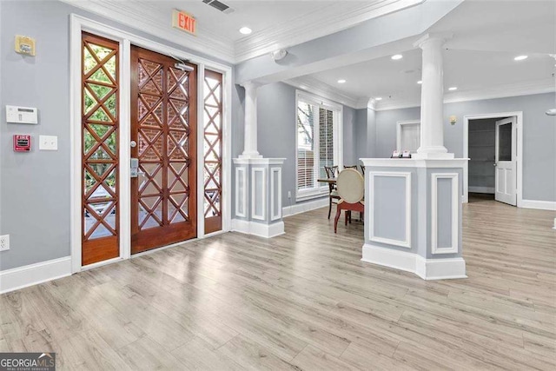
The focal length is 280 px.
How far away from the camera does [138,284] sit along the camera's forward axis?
8.04 feet

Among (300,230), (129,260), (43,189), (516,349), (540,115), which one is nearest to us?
(516,349)

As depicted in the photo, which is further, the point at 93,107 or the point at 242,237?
the point at 242,237

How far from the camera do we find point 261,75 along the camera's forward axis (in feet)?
12.9

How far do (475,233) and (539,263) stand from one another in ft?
4.10

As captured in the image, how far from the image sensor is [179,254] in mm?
3277

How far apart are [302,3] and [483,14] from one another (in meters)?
1.74

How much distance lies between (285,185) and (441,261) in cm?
331

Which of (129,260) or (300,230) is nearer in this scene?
(129,260)

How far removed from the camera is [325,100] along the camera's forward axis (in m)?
6.61

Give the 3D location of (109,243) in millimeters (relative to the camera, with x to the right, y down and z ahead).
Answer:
(-1799, 623, 2986)

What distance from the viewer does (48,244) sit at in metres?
2.54

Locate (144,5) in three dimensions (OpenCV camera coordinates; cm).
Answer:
(-147, -198, 307)

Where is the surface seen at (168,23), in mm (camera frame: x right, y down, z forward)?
(-1301, -1939, 3330)

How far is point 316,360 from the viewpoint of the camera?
1.51m

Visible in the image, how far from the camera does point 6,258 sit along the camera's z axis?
2311mm

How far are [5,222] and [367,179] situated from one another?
3.33 meters

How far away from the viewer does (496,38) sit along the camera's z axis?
105 inches

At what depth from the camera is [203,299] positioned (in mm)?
2186

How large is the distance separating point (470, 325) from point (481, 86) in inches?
260

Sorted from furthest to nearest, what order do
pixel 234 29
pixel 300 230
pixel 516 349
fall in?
pixel 300 230, pixel 234 29, pixel 516 349

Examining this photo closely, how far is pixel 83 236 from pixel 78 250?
147mm

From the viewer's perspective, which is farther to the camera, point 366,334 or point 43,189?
point 43,189
